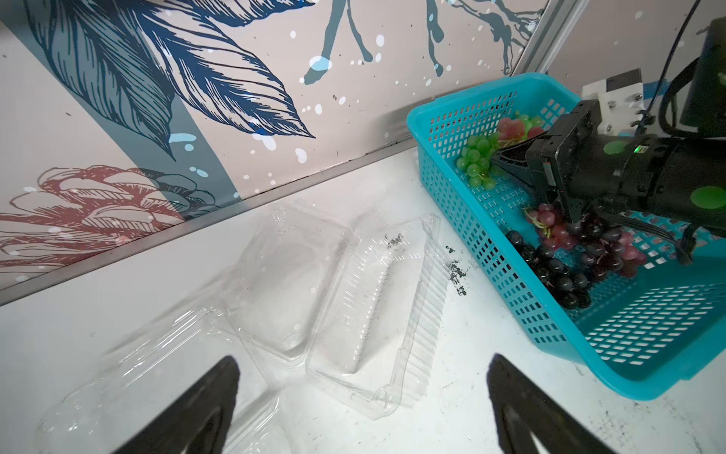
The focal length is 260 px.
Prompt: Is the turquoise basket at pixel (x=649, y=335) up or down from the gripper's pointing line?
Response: Down.

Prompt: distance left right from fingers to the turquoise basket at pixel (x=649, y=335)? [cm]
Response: 28.7 cm to the right.

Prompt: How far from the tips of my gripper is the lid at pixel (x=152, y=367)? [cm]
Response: About 31.7 cm.

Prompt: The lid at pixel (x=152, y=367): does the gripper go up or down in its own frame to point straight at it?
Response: Down.

